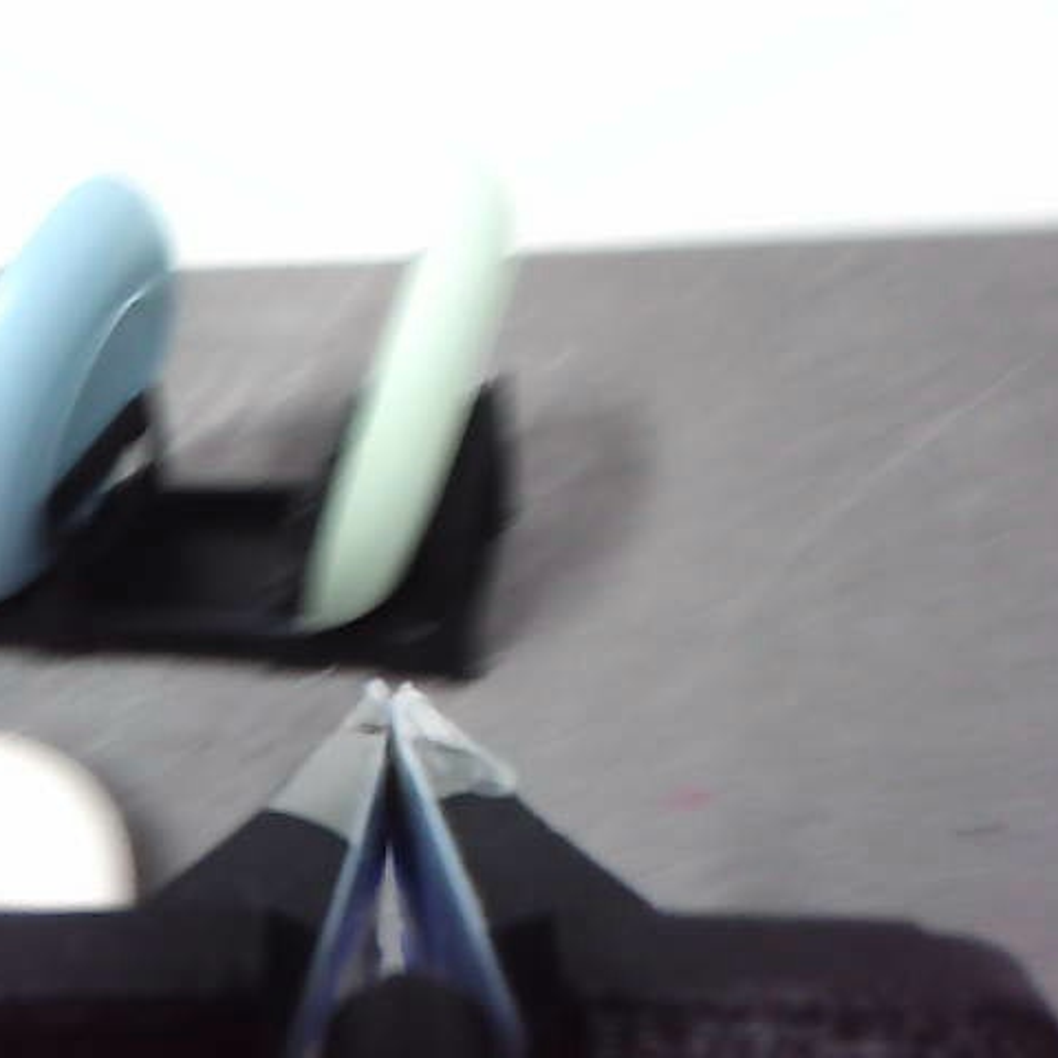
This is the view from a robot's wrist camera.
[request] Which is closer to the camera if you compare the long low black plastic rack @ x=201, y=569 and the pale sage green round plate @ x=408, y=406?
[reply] The nearer one is the pale sage green round plate.
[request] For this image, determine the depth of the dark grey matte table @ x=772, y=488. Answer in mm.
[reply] The depth is 482 millimetres.
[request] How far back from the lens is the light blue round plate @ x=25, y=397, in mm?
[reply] The light blue round plate @ x=25, y=397 sits about 354 millimetres away.
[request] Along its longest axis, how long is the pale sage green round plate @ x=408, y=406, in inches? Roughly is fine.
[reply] Roughly 7 inches at its longest.
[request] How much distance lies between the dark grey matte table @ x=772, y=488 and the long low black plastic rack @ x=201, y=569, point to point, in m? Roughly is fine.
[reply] About 0.28 metres apart.
